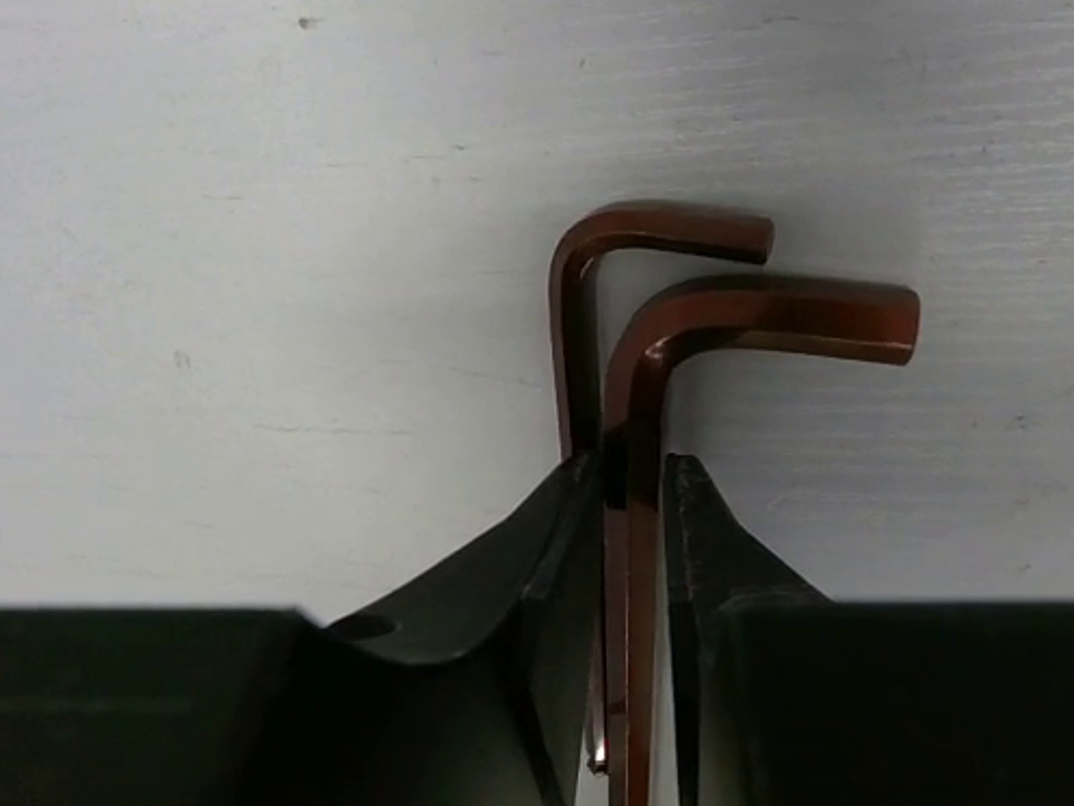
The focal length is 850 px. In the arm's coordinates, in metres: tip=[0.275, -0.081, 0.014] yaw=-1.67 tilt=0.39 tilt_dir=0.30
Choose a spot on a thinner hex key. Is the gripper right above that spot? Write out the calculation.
Thinner hex key: at (639, 228)
Where the gripper would land: (633, 472)
Offset right in the picture ≈ 0.002 m
Offset up in the picture ≈ 0.045 m
Picture right, in the arm's axes = (cos(yaw), sin(yaw)) = (cos(-1.67), sin(-1.67)) = (-0.099, -0.995)
Picture up, in the arm's axes = (-sin(yaw), cos(yaw)) = (0.995, -0.099)
Move = offset right × picture right + offset up × picture up = 0.002 × (-0.099, -0.995) + 0.045 × (0.995, -0.099) = (0.045, -0.006) m
Target = tip + move = (0.275, -0.081) + (0.045, -0.006) = (0.320, -0.087) m
Distance to move = √(0.045² + (-0.006)²) = 0.045 m
Lined up (within 0.02 m)? 0.045 ≥ 0.02, so no
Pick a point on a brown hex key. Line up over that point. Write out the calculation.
Brown hex key: at (745, 315)
Where the gripper would land: (633, 472)
Offset right in the picture ≈ 0.018 m
Offset up in the picture ≈ 0.034 m
Picture right, in the arm's axes = (cos(yaw), sin(yaw)) = (cos(-1.67), sin(-1.67)) = (-0.099, -0.995)
Picture up, in the arm's axes = (-sin(yaw), cos(yaw)) = (0.995, -0.099)
Move = offset right × picture right + offset up × picture up = 0.018 × (-0.099, -0.995) + 0.034 × (0.995, -0.099) = (0.032, -0.021) m
Target = tip + move = (0.275, -0.081) + (0.032, -0.021) = (0.307, -0.102) m
Distance to move = √(0.032² + (-0.021)²) = 0.038 m
Lined up before the move (within 0.02 m)? 0.038 ≥ 0.02, so no
